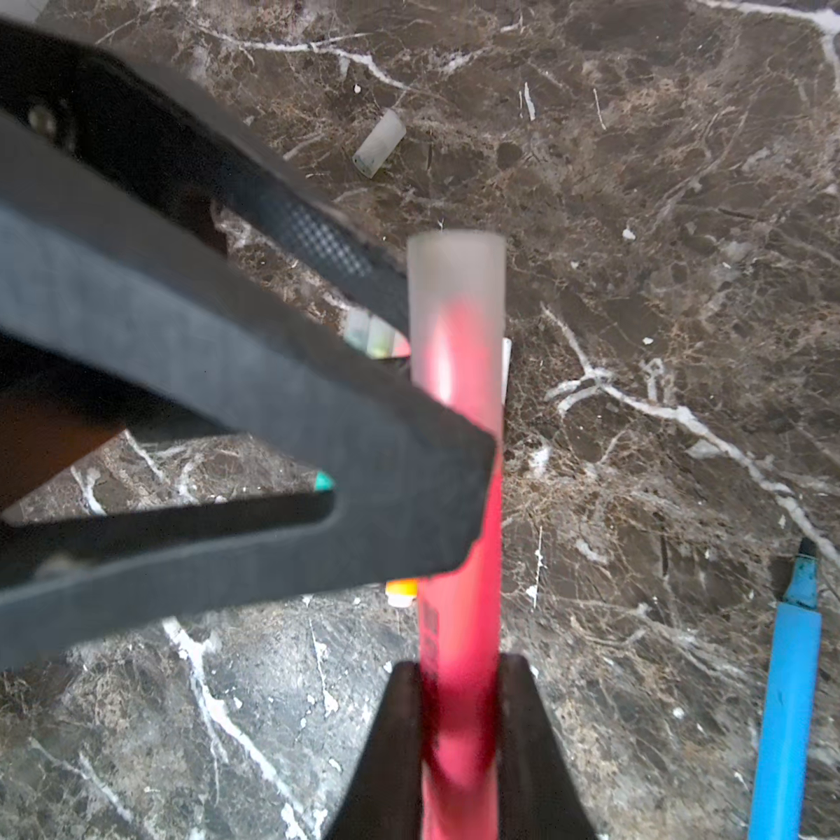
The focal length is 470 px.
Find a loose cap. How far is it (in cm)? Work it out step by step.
Pixel: (380, 143)
Opposite edges: (360, 171), (399, 117)
Size in the image = sqrt((399 - 360)^2 + (171 - 117)^2) = 67 px
True size: about 3.9 cm
Distance from the camera = focal length * true size / size in the image = 470 * 3.9 / 67 = 27.4 cm
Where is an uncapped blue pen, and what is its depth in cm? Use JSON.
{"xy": [785, 690], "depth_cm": 18.0}
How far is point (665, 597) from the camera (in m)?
0.208
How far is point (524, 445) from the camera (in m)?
0.237
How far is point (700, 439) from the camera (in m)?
0.219
